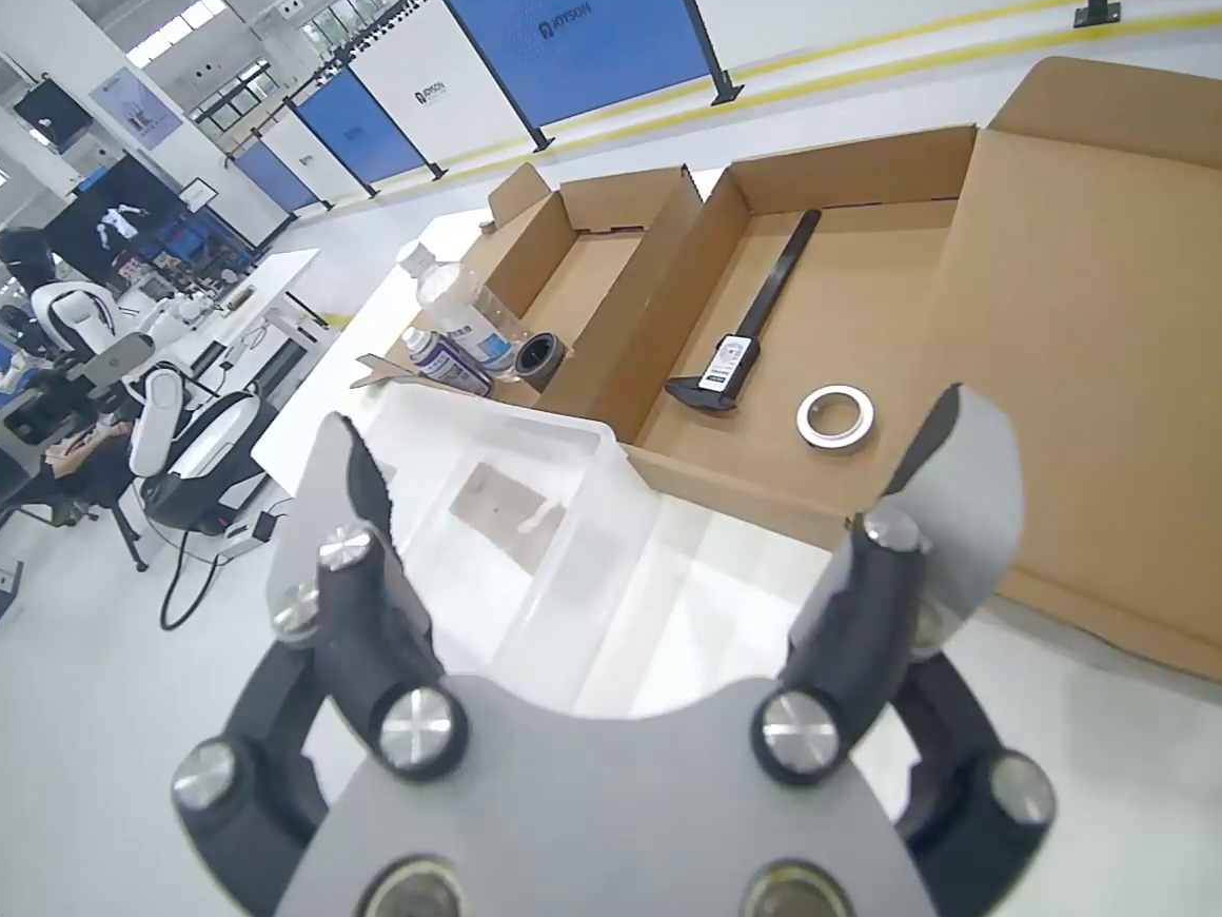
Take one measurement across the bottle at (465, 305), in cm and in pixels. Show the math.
Physical size ≈ 6.3 cm
Edges: (441, 330), (485, 286)
Size in the image = √((485 − 441)² + (330 − 286)²) = 62 px
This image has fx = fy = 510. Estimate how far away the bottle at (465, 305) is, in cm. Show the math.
Depth = focal length × physical size ÷ size in the image = 510 × 6.3 ÷ 62 = 51.8 cm
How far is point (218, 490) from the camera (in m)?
2.290
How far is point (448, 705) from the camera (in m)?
0.058
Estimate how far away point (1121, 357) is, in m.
0.252
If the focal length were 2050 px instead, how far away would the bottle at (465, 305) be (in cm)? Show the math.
Depth = focal length × physical size ÷ size in the image = 2050 × 6.3 ÷ 62 = 208.3 cm
